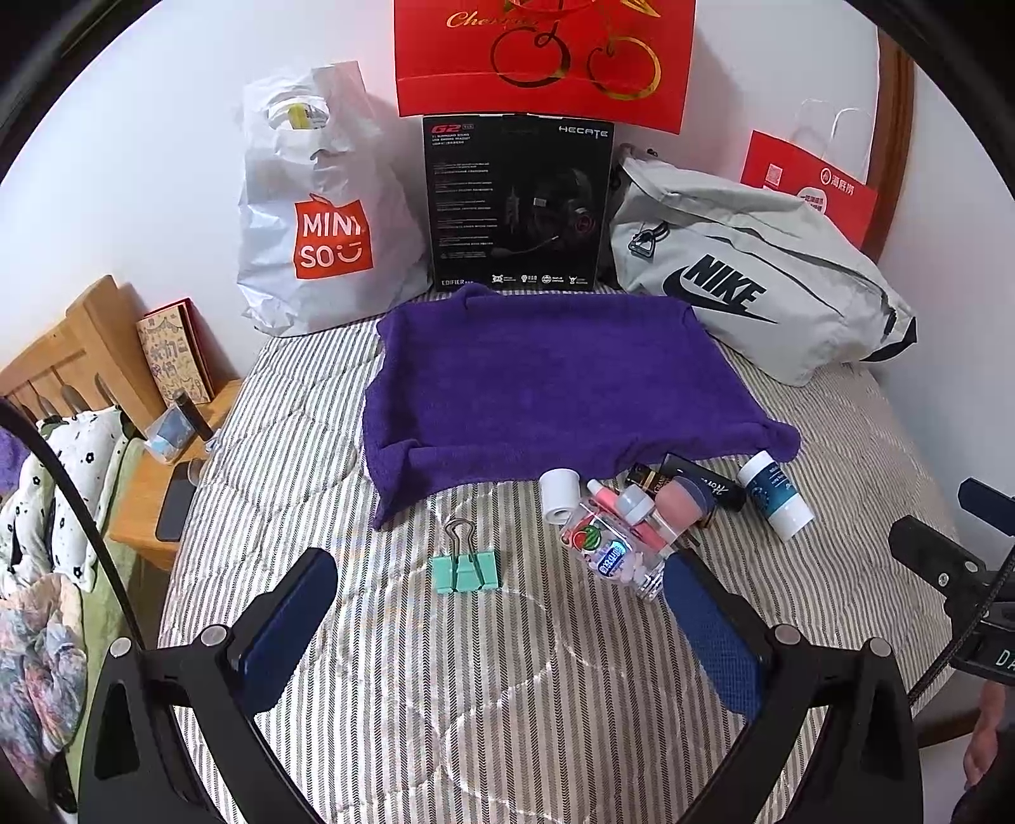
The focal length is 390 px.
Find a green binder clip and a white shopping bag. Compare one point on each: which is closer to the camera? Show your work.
Green binder clip: at (474, 570), depth ≈ 24.9 cm
White shopping bag: at (333, 247), depth ≈ 33.5 cm
Depths: 24.9 < 33.5
Answer: green binder clip
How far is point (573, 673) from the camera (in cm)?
21.0
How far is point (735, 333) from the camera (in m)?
0.388
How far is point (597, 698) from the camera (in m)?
0.199
